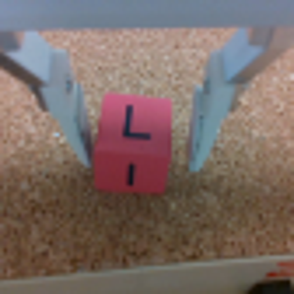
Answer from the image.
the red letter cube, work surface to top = 2.2 cm
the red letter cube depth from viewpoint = 18.7 cm
